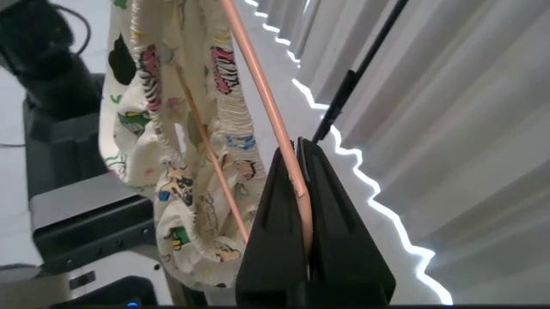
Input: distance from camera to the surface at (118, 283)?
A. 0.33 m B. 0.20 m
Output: A. 0.33 m
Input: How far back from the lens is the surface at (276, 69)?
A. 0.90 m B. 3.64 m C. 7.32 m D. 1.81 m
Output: D. 1.81 m
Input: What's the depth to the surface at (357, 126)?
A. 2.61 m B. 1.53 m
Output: B. 1.53 m
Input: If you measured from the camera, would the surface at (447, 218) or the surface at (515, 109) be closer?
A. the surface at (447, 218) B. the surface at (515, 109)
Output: B. the surface at (515, 109)
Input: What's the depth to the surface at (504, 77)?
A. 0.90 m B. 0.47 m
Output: A. 0.90 m
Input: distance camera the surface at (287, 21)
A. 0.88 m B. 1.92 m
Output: B. 1.92 m
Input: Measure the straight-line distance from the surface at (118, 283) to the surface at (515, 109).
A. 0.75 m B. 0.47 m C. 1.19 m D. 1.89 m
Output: C. 1.19 m
